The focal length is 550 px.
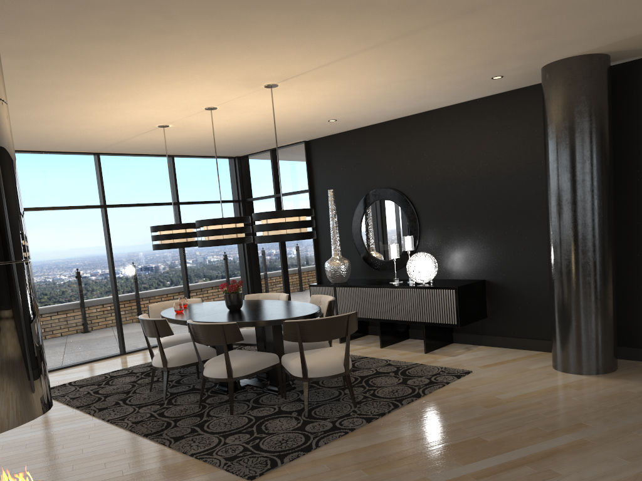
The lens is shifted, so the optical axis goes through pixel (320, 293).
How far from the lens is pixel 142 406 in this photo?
5.11 metres

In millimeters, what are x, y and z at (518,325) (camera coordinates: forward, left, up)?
(6013, -2149, -347)

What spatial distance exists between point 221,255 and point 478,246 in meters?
4.19

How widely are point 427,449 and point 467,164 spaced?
3.65m

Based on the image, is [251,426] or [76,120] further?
[76,120]

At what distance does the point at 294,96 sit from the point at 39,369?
3805 mm

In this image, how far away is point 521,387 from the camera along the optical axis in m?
4.73

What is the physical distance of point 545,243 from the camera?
5677 millimetres

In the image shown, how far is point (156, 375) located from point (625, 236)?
502 cm

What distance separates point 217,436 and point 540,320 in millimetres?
3602

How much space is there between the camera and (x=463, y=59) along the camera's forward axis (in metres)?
4.41

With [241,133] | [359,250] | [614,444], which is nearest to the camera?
[614,444]

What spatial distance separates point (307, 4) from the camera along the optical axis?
3.05 meters

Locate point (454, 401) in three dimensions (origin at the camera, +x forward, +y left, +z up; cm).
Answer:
(453, -110, -89)

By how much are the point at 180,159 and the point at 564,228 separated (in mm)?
5562

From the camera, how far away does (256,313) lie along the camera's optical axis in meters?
5.13

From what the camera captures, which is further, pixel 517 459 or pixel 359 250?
pixel 359 250

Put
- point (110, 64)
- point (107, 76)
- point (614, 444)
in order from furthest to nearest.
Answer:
point (107, 76), point (110, 64), point (614, 444)

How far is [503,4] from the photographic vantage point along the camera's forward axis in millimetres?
3314

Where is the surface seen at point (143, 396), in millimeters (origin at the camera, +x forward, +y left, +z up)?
(5441, 1741, -1010)

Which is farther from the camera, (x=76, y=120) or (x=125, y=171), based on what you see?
(x=125, y=171)

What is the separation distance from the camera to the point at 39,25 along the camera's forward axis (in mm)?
3028

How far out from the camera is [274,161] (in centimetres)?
834
